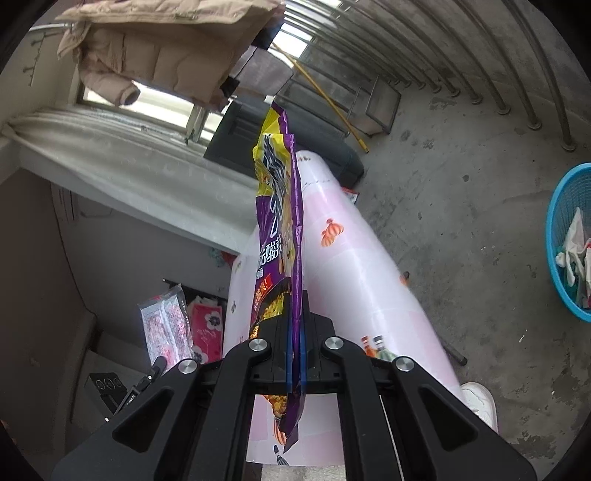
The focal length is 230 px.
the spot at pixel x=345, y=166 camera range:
115.7 centimeters.
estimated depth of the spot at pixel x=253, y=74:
109.0 centimeters.
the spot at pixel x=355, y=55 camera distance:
105.6 centimeters.
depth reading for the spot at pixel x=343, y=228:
30.9 centimeters.
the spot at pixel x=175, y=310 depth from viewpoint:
30.0 centimeters.
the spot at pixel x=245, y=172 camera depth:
113.1 centimeters.
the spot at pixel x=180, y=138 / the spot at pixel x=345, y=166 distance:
119.9 centimeters.
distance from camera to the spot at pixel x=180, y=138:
139.2 centimeters.
